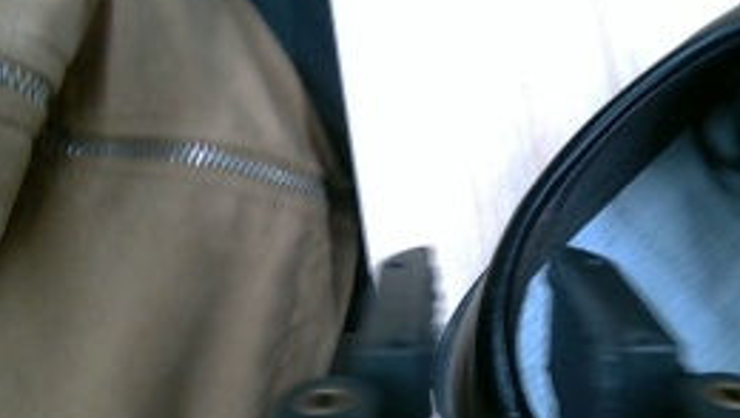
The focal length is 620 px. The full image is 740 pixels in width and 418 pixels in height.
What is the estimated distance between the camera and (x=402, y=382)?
7.5cm

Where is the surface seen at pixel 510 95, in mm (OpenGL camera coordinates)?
(45, 36, -195)

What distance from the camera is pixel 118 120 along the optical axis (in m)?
0.236

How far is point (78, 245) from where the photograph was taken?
225mm

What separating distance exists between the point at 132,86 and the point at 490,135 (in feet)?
0.436

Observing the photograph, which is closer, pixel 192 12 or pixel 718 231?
pixel 718 231

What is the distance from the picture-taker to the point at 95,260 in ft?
0.740

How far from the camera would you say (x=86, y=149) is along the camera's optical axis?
0.232m

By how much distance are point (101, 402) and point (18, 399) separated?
2.4 centimetres

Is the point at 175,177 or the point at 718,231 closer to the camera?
the point at 718,231

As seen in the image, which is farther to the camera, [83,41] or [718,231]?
[83,41]

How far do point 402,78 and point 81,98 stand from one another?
11.6 cm

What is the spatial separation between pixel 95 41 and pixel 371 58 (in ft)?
0.337

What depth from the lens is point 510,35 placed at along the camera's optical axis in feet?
0.652

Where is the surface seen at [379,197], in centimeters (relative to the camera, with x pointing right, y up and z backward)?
(0.4, 0.3, -20.0)

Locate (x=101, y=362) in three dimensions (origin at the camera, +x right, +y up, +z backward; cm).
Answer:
(-9.1, -5.3, -22.0)

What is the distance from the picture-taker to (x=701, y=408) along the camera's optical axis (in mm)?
61

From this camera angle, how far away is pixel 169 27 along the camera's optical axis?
0.247 m

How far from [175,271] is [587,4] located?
0.170m

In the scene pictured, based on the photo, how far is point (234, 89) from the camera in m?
0.252
